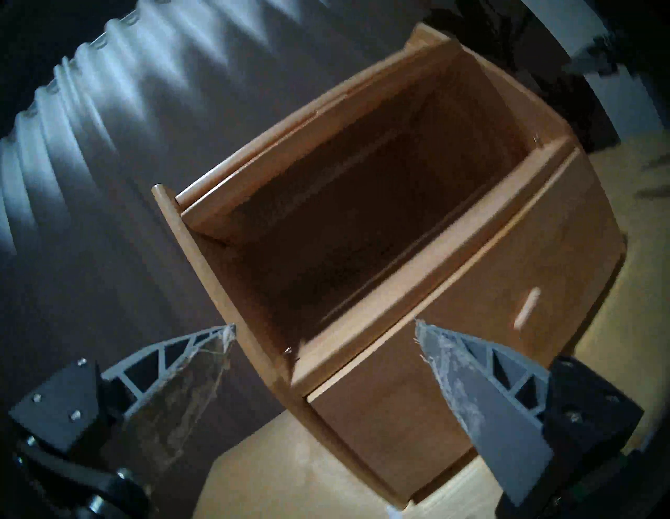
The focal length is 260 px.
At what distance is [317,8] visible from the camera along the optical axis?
112.9 cm

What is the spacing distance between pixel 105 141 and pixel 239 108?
65.7 centimetres

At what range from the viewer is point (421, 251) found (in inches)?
10.20

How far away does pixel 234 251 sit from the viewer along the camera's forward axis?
340mm

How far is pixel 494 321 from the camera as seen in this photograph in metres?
0.199

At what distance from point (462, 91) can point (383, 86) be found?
14.4cm

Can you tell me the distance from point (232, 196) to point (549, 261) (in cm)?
29.6

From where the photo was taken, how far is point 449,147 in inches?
15.54

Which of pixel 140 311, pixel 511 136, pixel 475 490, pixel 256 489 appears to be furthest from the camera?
pixel 140 311

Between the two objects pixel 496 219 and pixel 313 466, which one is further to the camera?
pixel 313 466

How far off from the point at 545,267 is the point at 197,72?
4.895ft

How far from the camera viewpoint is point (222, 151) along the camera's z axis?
1051 mm

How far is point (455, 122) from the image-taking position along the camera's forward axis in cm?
35.3

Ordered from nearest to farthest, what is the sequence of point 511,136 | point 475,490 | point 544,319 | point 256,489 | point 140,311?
point 475,490
point 544,319
point 511,136
point 256,489
point 140,311

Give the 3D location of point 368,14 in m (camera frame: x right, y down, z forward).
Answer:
(0.197, -1.307, 1.152)

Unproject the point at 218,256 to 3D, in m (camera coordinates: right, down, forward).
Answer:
(-0.118, -0.002, 0.261)

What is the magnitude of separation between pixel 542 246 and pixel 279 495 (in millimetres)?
449

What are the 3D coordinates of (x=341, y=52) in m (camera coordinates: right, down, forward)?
(0.047, -0.999, 1.120)

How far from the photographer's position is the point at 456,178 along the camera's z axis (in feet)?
1.388

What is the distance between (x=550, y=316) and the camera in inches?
8.16

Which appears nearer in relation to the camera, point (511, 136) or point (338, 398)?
point (338, 398)

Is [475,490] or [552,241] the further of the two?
[552,241]

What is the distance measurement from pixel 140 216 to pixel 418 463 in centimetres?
123.3
